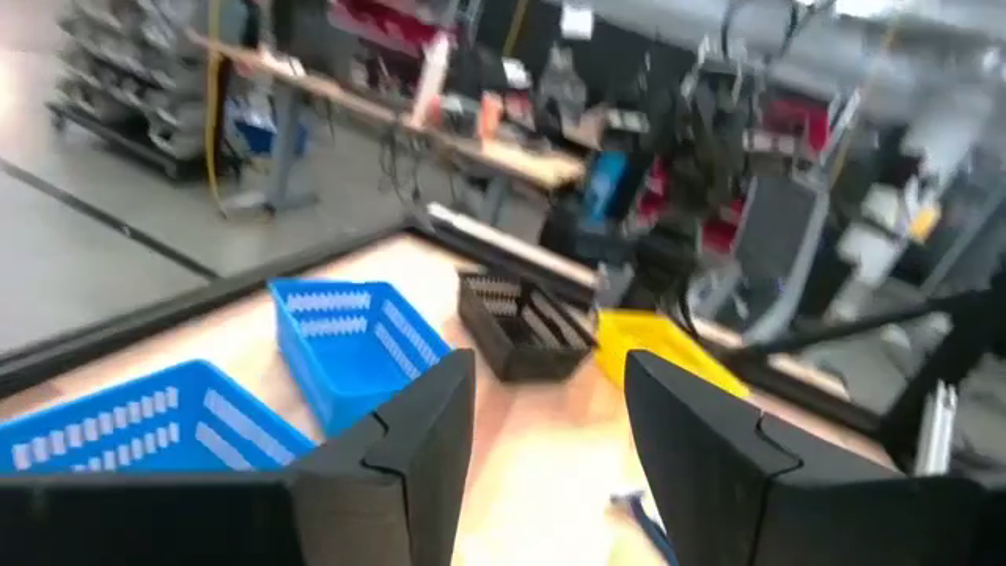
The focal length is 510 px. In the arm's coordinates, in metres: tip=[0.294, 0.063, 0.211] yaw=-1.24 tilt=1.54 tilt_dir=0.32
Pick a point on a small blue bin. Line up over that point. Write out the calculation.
Small blue bin: at (362, 345)
Spot straight below the gripper: below the image
Gap right in the image ≈ -0.084 m
Gap up in the image ≈ 0.328 m
Image right, in the arm's axes = (cos(yaw), sin(yaw)) = (cos(-1.24), sin(-1.24)) = (0.325, -0.946)
Image up, in the arm's axes = (-sin(yaw), cos(yaw)) = (0.946, 0.325)
Move = gap right × image right + gap up × image up = -0.084 × (0.325, -0.946) + 0.328 × (0.946, 0.325) = (0.283, 0.186) m
Target = tip + move = (0.294, 0.063) + (0.283, 0.186) = (0.577, 0.249) m
Distance to move = √(0.283² + 0.186²) = 0.339 m
Lined up to begin with (within 0.02 m)? 0.339 ≥ 0.02, so no
